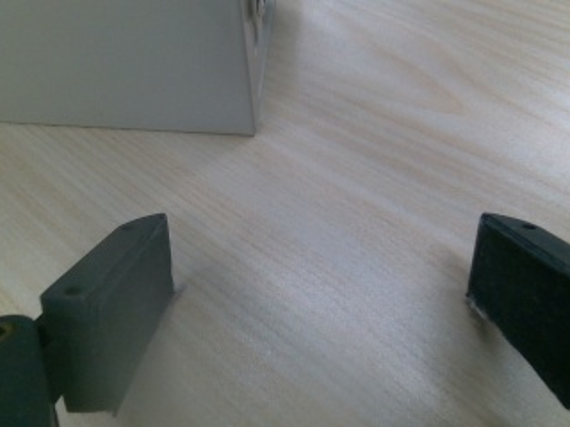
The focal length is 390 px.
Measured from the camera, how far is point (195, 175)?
12.1 centimetres

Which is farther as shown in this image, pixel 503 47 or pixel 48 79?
pixel 503 47

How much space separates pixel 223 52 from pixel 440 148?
0.075 meters

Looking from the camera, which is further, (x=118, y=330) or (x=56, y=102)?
(x=56, y=102)

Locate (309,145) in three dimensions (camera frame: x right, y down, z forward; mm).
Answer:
(8, -22, 127)

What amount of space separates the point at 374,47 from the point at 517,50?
5.4 cm

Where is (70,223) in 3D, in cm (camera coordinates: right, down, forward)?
(-6.3, 0.3, 11.4)

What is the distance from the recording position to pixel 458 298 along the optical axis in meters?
0.102

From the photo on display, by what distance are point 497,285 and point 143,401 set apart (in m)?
0.084

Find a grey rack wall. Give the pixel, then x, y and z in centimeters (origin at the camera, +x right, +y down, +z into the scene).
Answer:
(88,63), at (-5.0, -3.8, 9.8)

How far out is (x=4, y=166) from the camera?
124 mm

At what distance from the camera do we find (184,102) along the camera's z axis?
11.5cm

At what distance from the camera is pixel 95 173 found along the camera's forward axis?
122 millimetres

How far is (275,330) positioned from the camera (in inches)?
3.88

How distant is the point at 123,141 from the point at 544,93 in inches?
5.79

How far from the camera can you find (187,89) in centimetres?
10.3

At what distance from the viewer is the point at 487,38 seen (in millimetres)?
151

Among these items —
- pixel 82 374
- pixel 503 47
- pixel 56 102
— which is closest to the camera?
pixel 82 374
